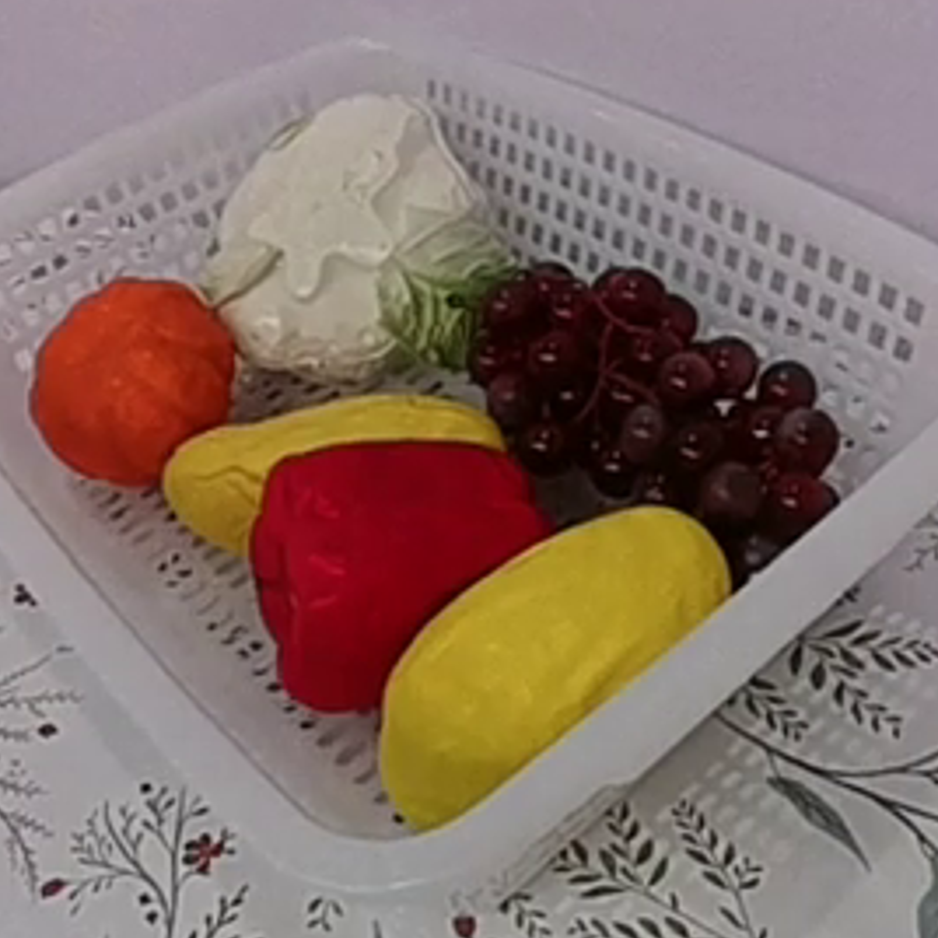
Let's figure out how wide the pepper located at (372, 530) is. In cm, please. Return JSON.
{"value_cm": 8}
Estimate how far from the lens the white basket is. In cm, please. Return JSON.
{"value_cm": 36}
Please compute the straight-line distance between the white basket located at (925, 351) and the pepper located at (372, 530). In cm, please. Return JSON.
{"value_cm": 18}
